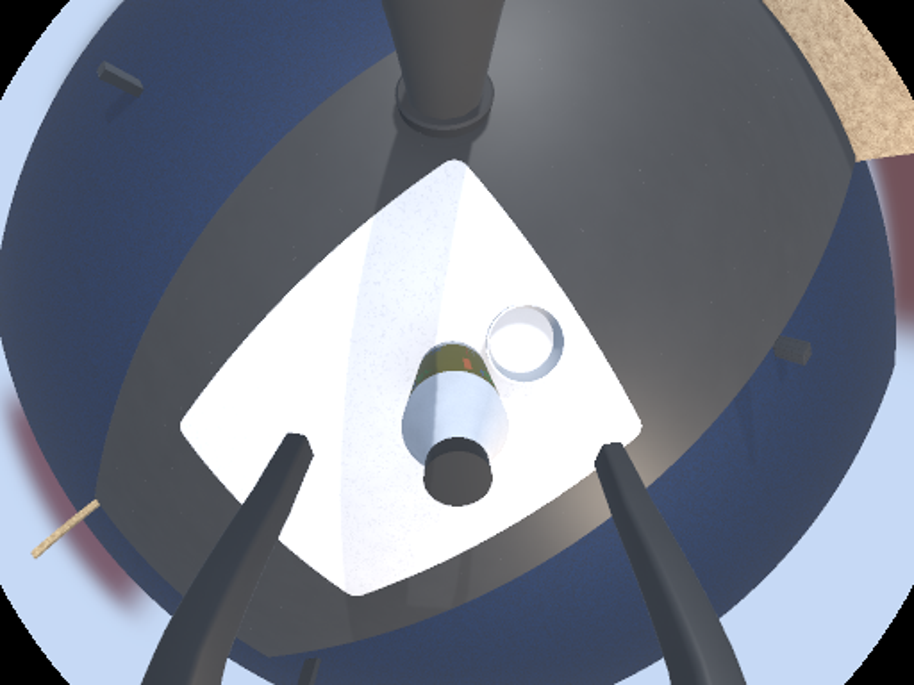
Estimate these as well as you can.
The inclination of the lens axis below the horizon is 79°.
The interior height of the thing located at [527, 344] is 0.02 m.
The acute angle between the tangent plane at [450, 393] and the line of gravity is 29°.
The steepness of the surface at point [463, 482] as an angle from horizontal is 0°.
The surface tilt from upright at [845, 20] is 0°.
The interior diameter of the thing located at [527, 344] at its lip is 0.07 m.
